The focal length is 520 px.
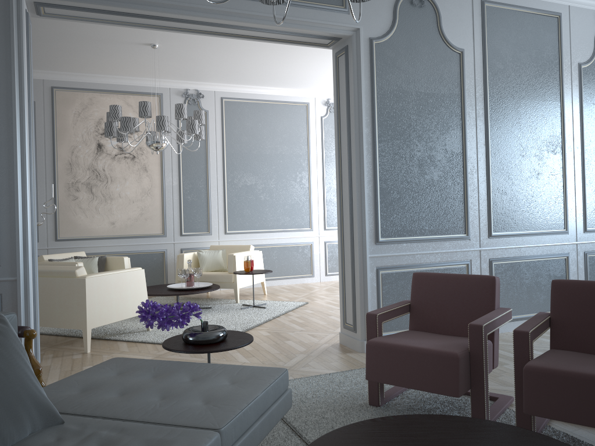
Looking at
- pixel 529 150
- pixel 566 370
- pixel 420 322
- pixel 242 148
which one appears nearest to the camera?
pixel 566 370

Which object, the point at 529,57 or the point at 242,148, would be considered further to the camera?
the point at 242,148

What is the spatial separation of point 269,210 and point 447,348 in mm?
5077

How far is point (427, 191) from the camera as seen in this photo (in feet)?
12.3

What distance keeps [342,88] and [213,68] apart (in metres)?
2.90

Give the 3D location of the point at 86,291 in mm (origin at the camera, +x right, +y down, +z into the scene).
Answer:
(-1554, 569, 3791)

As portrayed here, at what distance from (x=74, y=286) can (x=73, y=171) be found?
2793 mm

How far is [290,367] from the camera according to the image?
3.24 m

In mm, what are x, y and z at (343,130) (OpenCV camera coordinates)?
(332, -601, 3703)

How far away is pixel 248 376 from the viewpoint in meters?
1.90

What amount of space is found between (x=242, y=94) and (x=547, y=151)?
412cm

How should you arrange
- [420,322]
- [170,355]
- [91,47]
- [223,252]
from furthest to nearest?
[223,252] > [91,47] > [170,355] > [420,322]

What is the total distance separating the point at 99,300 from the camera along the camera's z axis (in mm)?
3897

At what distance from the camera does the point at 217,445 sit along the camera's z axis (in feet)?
4.53

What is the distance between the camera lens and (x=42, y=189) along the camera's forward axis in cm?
607

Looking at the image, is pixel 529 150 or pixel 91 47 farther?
pixel 91 47

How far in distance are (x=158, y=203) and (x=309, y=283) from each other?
7.69 ft

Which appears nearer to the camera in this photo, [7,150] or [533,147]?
[7,150]

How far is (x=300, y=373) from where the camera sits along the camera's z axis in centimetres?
312

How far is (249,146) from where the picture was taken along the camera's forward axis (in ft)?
23.1

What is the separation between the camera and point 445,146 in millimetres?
3825

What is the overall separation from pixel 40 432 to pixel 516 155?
148 inches

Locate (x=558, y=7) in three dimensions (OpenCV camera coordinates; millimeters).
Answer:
(2173, -1716, 4286)
